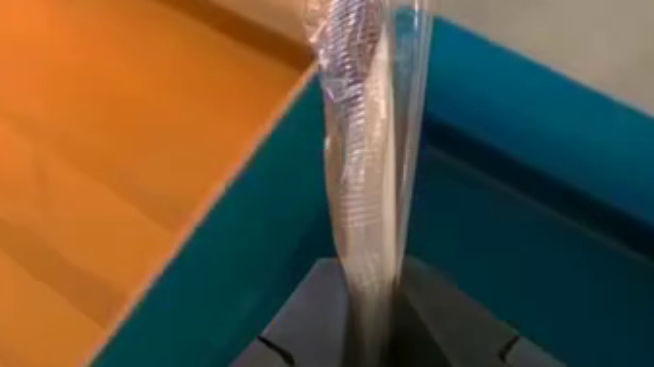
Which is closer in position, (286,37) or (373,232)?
(373,232)

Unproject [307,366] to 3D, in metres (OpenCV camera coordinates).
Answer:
(-0.002, 0.019, 0.067)

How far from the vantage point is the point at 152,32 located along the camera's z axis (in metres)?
0.295

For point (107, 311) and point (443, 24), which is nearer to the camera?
point (443, 24)

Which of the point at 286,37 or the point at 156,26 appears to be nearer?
the point at 286,37

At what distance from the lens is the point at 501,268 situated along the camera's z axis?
24.1 centimetres

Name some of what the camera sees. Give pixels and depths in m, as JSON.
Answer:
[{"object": "blue bin", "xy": [594, 270], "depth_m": 0.240}, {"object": "wrapped toothbrush", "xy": [359, 78], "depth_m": 0.104}]

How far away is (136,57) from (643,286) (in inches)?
9.23

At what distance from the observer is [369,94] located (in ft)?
0.341

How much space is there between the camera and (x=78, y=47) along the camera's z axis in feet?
0.959

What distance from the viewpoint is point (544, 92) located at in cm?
20.8

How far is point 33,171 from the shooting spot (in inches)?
10.38

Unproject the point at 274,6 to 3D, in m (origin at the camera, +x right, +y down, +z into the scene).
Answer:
(-0.022, -0.075, 0.264)

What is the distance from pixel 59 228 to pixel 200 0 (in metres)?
0.121

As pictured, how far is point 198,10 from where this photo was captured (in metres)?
0.294

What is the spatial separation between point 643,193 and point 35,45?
0.876 feet

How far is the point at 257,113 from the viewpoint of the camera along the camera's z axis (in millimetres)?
274

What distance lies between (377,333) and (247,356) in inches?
1.08
